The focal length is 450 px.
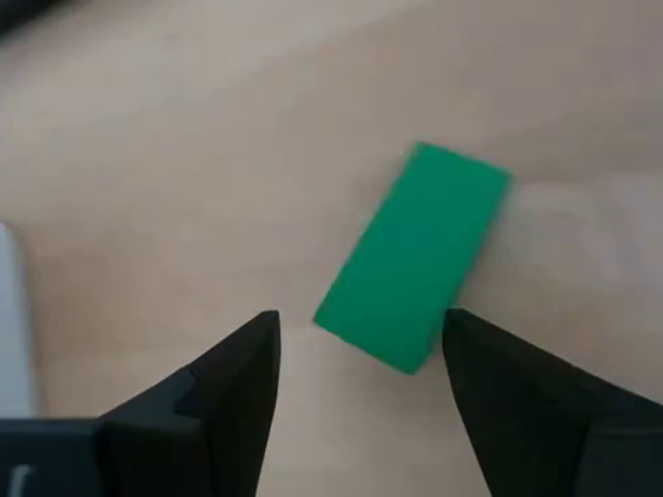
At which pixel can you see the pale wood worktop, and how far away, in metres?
(591, 82), 0.116 metres

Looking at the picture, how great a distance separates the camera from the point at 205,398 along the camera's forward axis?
62 millimetres

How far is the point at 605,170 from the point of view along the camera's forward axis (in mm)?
115

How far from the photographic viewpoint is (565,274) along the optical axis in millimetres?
117

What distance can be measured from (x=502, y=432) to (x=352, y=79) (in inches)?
4.25

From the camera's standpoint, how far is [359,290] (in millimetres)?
123

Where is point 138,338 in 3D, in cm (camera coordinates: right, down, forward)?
(-7.4, 3.5, 16.8)

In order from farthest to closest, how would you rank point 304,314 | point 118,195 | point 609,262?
1. point 118,195
2. point 304,314
3. point 609,262

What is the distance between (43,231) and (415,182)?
0.531 ft

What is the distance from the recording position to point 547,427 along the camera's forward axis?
0.066m

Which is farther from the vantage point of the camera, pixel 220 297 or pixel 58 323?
pixel 58 323

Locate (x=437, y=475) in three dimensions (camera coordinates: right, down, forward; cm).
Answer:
(3.0, 6.4, 12.7)

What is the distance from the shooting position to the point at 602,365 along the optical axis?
0.114 meters

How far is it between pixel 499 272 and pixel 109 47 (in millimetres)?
172

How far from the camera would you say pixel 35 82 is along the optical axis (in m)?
0.195

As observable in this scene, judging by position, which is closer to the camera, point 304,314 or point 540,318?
point 540,318

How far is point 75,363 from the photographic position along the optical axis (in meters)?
0.179

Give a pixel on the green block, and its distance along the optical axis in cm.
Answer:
(415, 258), 12.2 cm
